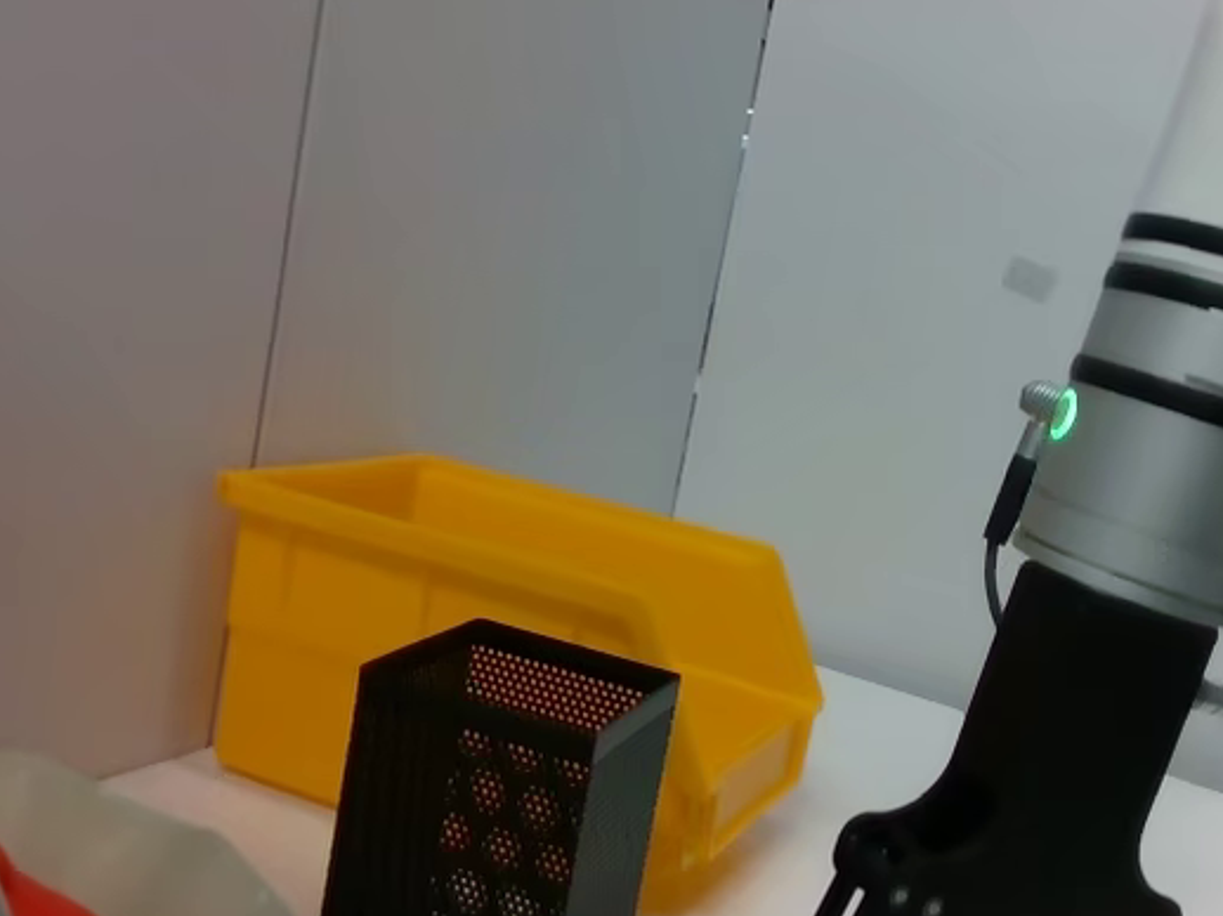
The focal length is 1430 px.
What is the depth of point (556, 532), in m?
0.650
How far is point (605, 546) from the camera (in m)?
0.642
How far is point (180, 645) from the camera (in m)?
0.574
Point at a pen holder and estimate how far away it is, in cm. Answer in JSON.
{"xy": [508, 749], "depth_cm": 38.6}
